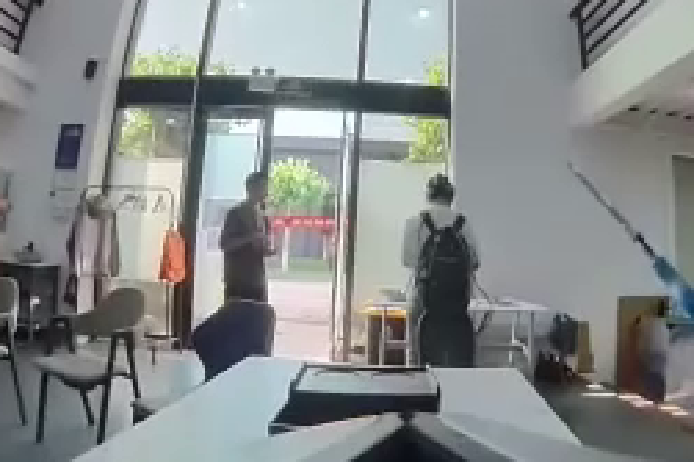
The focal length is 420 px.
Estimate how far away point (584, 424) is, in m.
2.761
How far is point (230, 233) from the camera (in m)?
2.819
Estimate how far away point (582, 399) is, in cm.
327.1
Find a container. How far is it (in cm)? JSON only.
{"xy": [355, 396], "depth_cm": 63.3}
